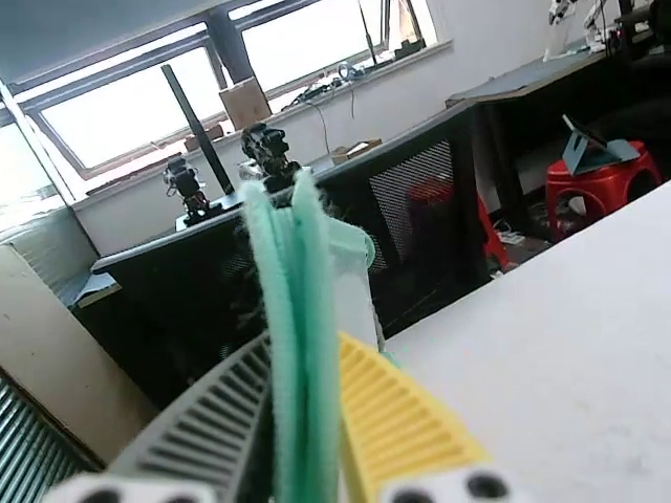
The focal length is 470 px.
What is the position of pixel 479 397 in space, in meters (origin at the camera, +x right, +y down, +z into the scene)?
(0.117, 0.119, 0.386)

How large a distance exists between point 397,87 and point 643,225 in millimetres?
1999

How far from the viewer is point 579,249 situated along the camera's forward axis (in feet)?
1.72

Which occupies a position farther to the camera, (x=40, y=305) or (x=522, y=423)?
(x=40, y=305)

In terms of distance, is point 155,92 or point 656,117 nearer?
point 656,117

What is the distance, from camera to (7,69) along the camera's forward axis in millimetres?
1816

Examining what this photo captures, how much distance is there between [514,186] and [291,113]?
109.6 centimetres

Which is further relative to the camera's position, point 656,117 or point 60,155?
point 60,155

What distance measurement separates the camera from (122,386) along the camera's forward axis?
1.42 meters

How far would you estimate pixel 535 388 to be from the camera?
370 mm

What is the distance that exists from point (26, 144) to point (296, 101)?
113.2 centimetres

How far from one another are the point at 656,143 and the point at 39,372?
1955 millimetres

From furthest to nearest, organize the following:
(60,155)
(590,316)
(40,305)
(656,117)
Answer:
(60,155), (656,117), (40,305), (590,316)

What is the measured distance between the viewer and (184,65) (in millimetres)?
2057

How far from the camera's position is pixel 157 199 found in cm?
208.9

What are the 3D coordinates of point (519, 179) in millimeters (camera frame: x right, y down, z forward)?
(859, -335, 2217)

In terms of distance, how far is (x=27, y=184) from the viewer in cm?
183.0

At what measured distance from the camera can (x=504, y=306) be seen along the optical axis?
487 millimetres

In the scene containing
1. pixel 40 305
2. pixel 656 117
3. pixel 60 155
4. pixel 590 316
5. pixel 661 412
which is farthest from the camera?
pixel 60 155

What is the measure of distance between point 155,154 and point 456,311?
6.361 feet

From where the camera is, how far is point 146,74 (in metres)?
2.07

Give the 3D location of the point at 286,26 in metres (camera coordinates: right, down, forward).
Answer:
(-0.231, -1.067, 2.256)

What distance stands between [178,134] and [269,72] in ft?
1.72
